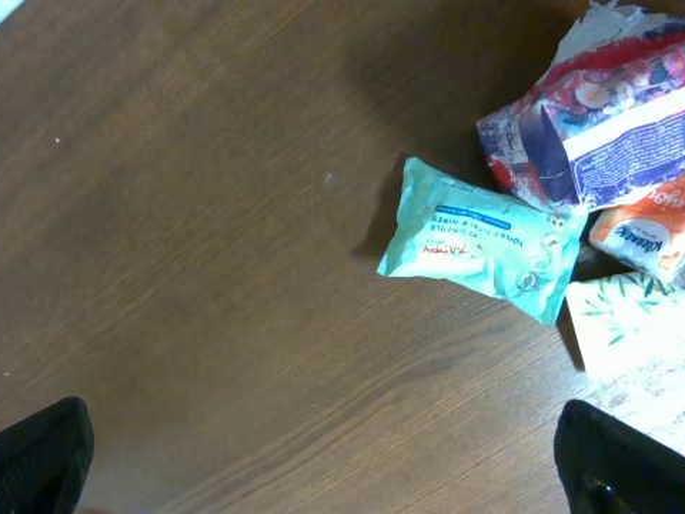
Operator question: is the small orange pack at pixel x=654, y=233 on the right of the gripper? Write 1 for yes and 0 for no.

1

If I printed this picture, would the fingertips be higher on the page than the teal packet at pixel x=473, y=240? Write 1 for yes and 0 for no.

0

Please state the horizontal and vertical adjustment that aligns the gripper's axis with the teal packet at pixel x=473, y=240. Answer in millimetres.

right by 100, down by 46

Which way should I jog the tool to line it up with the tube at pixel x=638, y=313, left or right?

right

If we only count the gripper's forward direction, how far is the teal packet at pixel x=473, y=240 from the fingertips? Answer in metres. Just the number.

0.210

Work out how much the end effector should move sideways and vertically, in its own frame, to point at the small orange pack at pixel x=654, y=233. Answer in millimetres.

right by 204, down by 33

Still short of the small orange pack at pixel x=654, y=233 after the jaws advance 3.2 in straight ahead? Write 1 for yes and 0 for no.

1

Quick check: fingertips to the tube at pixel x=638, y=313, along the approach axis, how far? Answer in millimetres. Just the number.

182

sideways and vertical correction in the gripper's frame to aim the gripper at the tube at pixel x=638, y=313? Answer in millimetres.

right by 204, down by 85

